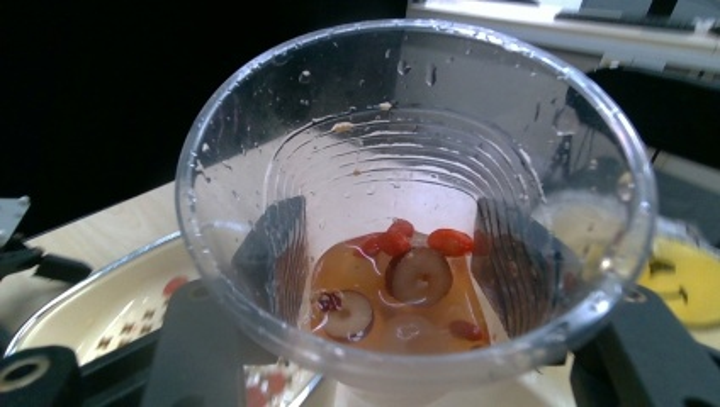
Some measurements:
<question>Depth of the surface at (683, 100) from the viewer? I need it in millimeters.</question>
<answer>717 millimeters.</answer>
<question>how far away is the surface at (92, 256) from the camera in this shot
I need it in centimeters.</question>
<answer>41.9 centimeters.</answer>
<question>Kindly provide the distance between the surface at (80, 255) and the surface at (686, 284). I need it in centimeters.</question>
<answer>55.7 centimeters.</answer>
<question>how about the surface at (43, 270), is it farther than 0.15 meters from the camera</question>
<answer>Yes.</answer>
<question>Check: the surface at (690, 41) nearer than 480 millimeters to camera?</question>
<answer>No.</answer>
